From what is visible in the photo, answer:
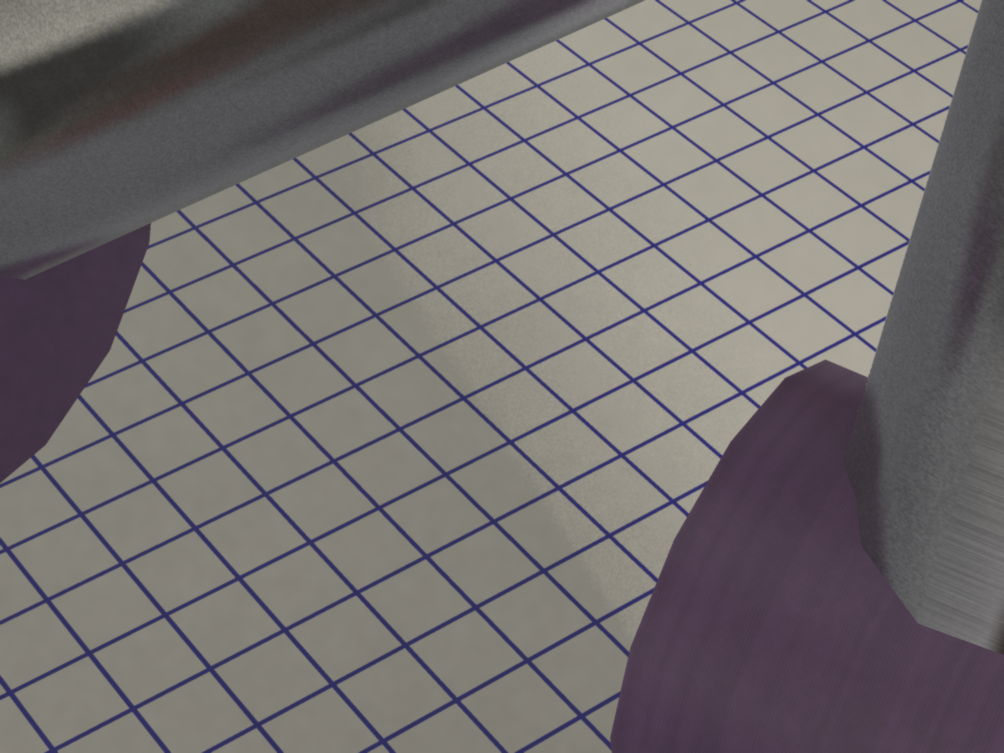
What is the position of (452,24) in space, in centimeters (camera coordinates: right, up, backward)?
(-0.7, 5.0, -32.4)

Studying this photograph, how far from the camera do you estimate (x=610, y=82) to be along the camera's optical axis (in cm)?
86.0

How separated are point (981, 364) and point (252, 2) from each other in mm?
122

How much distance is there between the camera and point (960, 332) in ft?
1.143

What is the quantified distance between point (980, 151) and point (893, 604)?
0.245 feet

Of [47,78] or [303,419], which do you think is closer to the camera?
[47,78]

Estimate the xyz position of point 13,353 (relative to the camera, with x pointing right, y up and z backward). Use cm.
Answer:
(-7.9, 0.4, -36.7)

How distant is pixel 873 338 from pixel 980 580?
40.3 centimetres

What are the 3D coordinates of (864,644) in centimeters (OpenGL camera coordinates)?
(5.8, -4.3, -36.4)

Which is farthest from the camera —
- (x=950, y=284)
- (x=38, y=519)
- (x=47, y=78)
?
(x=38, y=519)

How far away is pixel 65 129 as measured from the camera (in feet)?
1.077

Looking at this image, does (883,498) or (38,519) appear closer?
(883,498)

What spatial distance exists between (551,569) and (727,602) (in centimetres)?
30.1

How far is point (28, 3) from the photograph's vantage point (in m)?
0.321

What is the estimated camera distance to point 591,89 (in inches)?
33.71

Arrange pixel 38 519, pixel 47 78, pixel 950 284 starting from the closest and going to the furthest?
pixel 47 78
pixel 950 284
pixel 38 519

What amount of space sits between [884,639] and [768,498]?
1.23 inches

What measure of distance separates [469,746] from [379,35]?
0.336 metres

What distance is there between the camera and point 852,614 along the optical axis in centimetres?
36.6

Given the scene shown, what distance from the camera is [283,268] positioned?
774mm

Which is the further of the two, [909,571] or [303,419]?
[303,419]

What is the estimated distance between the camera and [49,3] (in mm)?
320

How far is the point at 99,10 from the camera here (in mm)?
319
